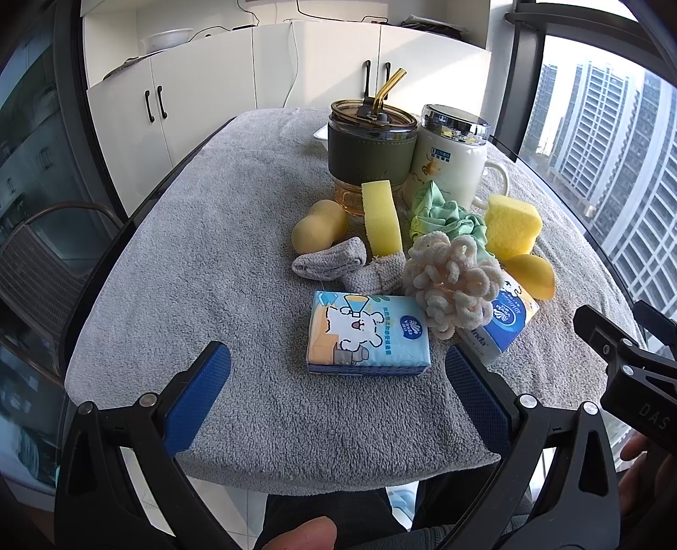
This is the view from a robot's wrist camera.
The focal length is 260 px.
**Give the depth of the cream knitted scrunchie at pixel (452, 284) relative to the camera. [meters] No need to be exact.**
Approximately 0.15 metres

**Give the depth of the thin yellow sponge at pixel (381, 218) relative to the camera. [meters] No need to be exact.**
Approximately 0.20 metres

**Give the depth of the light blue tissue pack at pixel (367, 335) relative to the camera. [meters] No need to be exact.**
Approximately 0.16 metres

